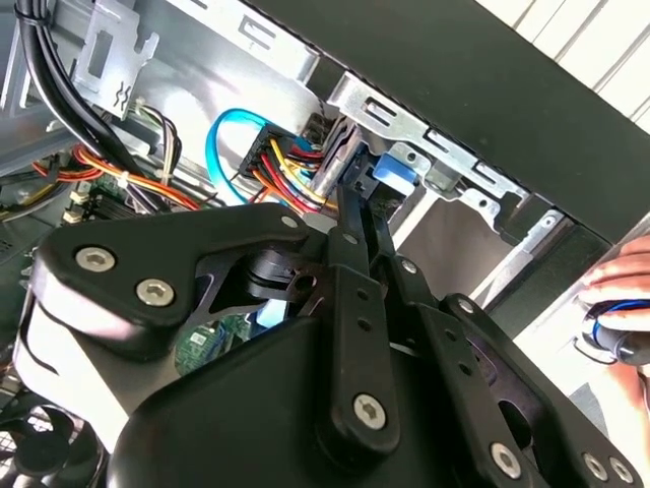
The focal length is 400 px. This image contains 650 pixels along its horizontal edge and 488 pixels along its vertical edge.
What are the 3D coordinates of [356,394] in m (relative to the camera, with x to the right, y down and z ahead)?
(0.005, 0.025, 0.066)

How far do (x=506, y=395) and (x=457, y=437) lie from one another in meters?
0.035

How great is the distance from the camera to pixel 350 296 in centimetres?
9.0

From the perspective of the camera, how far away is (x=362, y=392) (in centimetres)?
6.7

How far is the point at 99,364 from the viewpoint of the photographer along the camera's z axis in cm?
6.5

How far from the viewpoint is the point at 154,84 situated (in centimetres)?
29.6

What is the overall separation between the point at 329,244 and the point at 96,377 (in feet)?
0.219

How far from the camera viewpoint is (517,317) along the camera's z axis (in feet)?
0.553

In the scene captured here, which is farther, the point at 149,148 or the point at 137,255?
the point at 149,148

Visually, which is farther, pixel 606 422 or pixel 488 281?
pixel 606 422

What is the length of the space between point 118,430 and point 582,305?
41.1 cm

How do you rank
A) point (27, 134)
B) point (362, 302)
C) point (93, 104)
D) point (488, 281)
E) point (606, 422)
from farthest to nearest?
point (606, 422)
point (93, 104)
point (27, 134)
point (488, 281)
point (362, 302)

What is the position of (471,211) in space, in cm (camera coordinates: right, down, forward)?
(9.1, -1.8, 24.7)

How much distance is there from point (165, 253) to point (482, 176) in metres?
0.115

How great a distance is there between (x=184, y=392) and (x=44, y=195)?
323 mm

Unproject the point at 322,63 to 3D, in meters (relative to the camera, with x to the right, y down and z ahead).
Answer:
(0.000, -0.058, 0.131)

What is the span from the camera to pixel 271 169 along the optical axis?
0.178m

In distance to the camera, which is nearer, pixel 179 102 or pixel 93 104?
pixel 93 104

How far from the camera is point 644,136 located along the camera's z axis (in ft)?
0.438

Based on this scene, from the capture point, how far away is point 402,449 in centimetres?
6.8

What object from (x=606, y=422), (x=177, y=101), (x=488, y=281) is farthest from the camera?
(x=606, y=422)

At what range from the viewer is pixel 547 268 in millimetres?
157

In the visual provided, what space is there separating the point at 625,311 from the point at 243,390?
375mm
